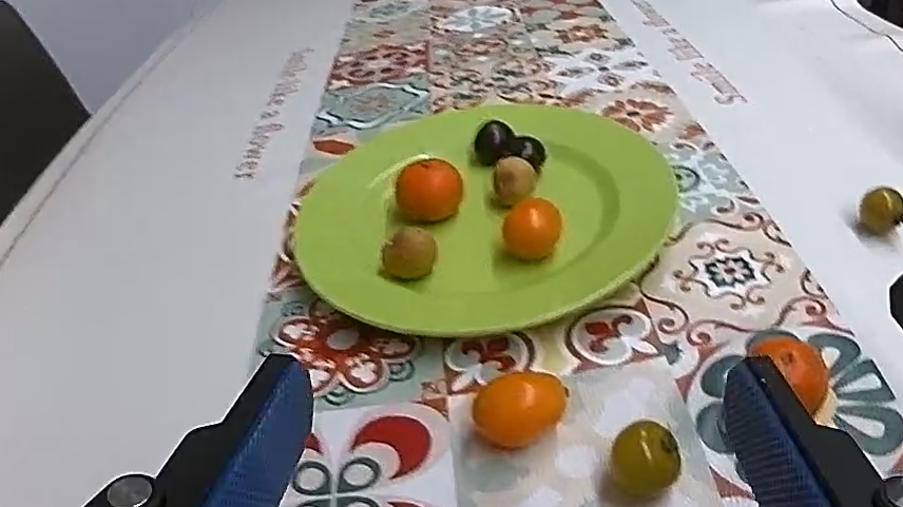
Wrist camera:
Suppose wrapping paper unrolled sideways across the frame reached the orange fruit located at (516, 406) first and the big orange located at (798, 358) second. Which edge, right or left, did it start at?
left
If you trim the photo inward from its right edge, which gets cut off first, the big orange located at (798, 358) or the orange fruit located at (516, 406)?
the big orange
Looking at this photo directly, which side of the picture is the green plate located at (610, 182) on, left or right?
right
